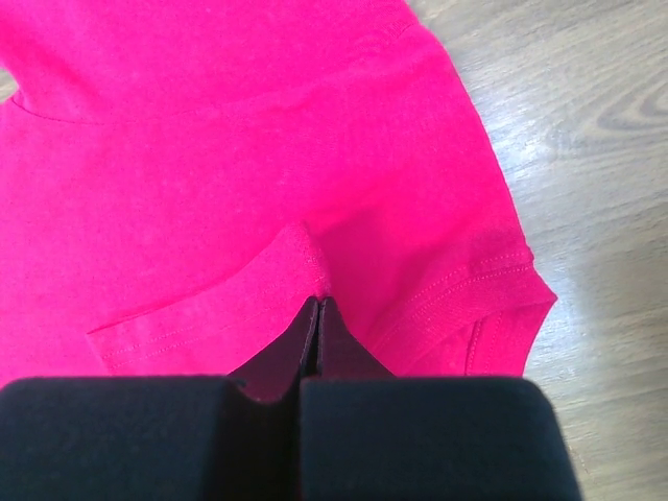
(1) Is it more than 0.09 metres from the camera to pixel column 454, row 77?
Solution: yes
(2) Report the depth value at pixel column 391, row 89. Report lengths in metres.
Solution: roughly 0.184 metres
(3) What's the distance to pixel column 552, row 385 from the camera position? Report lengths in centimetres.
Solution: roughly 19.6 centimetres
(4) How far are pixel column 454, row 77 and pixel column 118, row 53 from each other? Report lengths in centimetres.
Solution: roughly 16.4 centimetres
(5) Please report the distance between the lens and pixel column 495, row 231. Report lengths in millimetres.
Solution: roughly 185 millimetres
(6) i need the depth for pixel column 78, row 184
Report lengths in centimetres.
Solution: roughly 22.0 centimetres
